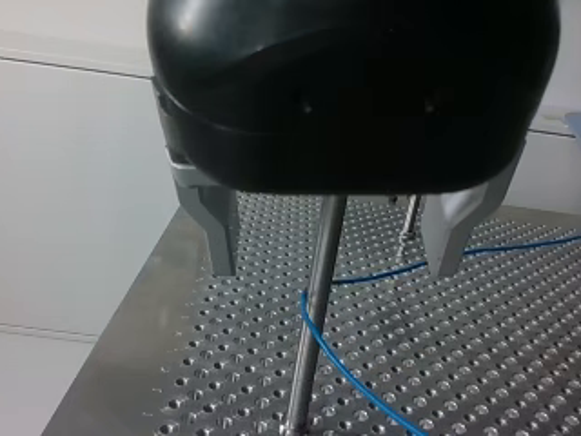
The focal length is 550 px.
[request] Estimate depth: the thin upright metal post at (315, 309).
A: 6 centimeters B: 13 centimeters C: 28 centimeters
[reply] C
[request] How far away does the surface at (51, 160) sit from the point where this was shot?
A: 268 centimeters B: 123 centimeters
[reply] B
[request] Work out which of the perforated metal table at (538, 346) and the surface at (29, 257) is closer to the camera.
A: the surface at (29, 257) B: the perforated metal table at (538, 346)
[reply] B
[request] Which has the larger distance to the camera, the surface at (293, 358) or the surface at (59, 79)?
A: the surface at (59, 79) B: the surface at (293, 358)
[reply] A
